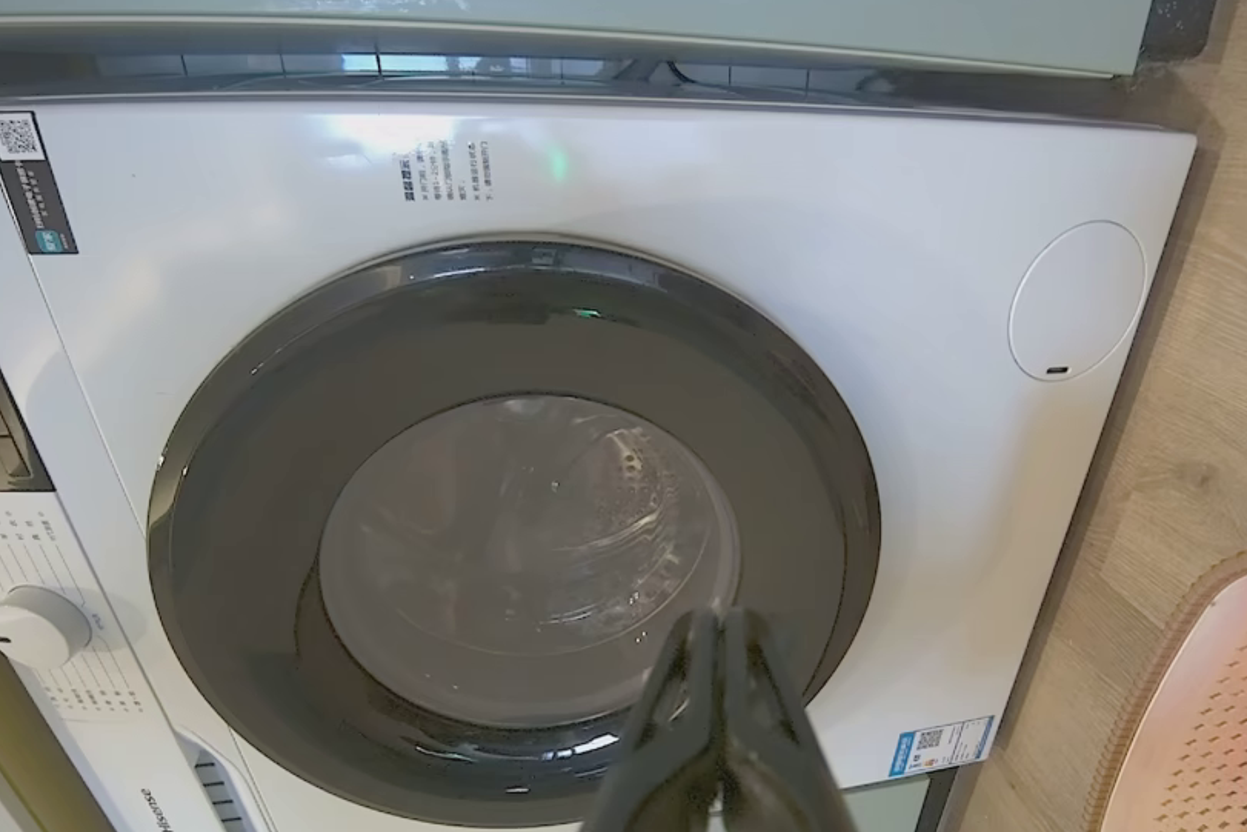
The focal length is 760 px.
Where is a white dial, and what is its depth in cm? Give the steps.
Pixel: (36, 626)
Edges: (4, 595), (68, 659)
Apparent size = √((68 − 4)² + (659 − 595)²) = 91 px
Physical size ≈ 5.6 cm
Distance from the camera = focal length × physical size / apparent size = 760 × 5.6 / 91 = 46.8 cm
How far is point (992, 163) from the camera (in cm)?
47.2
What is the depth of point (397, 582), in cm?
54.3
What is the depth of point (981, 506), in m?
0.609
